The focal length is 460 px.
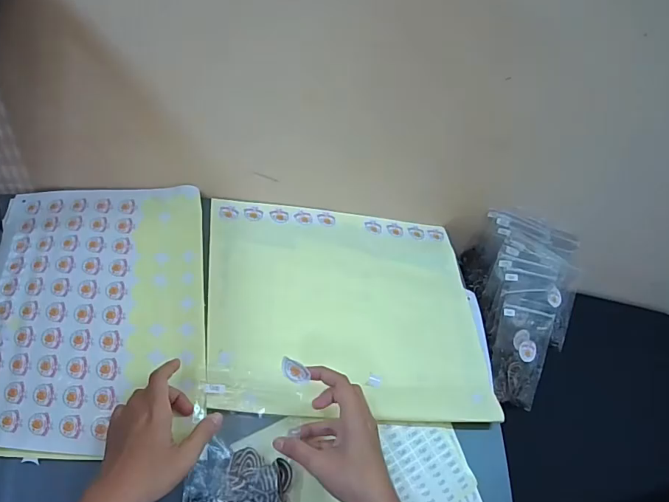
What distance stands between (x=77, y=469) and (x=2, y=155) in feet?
1.24

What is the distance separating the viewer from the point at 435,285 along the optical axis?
0.57 meters

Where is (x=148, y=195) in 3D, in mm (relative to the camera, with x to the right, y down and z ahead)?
(-224, -75, 527)

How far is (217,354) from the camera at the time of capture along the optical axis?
424 mm

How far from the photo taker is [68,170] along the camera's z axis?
19.07 inches

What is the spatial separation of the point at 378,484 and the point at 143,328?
0.888 ft

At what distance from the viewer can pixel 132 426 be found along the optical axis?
0.31 meters

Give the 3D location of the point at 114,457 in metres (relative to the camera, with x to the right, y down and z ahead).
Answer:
(-0.162, 0.153, 0.285)

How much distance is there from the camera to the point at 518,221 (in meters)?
0.64

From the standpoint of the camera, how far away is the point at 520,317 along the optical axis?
0.60 metres

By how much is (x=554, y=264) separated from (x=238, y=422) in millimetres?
501

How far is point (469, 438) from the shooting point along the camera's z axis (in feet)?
1.50

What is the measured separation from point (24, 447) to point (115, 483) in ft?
0.39

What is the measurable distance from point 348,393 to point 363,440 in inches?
1.70

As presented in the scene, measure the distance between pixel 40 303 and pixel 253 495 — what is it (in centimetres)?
29.0

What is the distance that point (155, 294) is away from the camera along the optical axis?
444 millimetres

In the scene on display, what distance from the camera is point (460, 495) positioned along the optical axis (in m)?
0.41

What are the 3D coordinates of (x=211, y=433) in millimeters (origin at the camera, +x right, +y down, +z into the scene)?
(-99, 149, 341)
